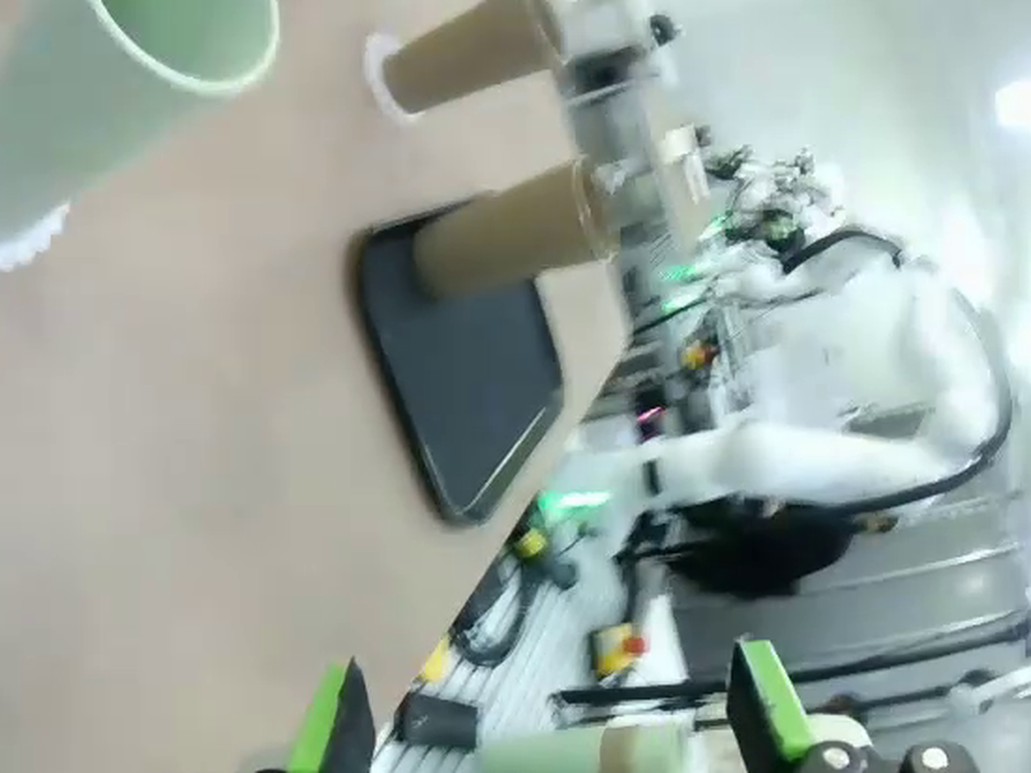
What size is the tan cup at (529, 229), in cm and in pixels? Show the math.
Physical span ≈ 17.2 cm
Edges: (416, 268), (606, 204)
Apparent span = √((606 − 416)² + (268 − 204)²) = 200 px
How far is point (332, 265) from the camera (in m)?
0.467
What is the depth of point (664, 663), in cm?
134.2
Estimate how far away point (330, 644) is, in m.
0.398
